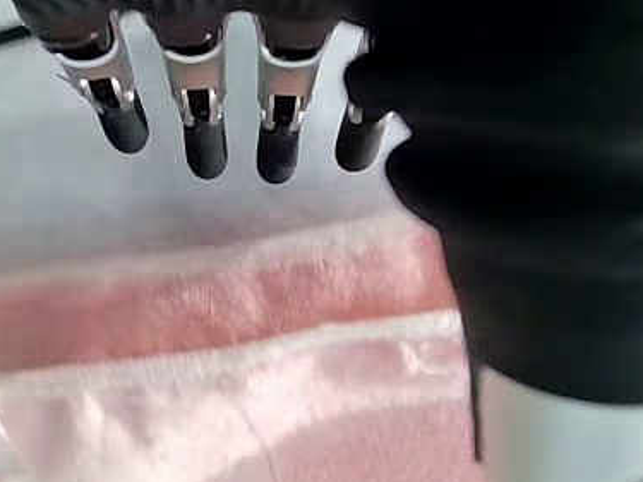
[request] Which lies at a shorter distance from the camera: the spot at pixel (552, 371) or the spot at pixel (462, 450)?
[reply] spot at pixel (552, 371)
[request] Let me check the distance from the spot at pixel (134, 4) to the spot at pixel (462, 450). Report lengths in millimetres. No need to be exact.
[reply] 212
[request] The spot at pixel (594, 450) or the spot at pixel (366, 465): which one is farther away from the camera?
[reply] spot at pixel (366, 465)
